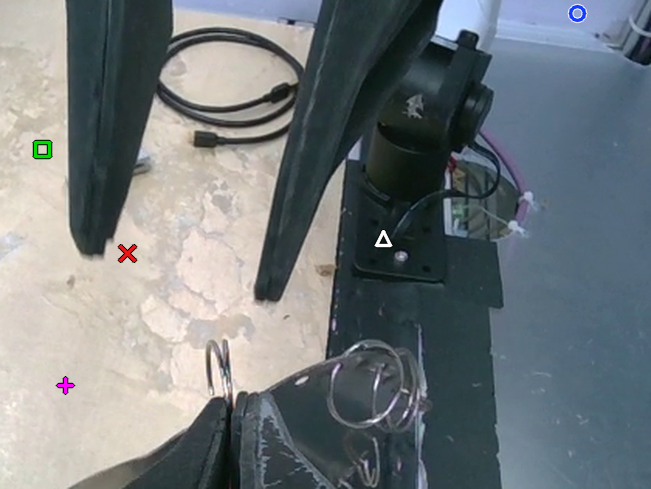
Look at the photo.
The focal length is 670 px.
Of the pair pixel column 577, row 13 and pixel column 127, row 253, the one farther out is pixel column 577, row 13.
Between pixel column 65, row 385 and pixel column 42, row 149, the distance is 9.2in.
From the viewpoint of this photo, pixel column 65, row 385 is 16.2in away.
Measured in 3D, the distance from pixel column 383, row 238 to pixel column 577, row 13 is 15.9in.
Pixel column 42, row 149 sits 21.8in from the camera.
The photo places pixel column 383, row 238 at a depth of 20.4in.
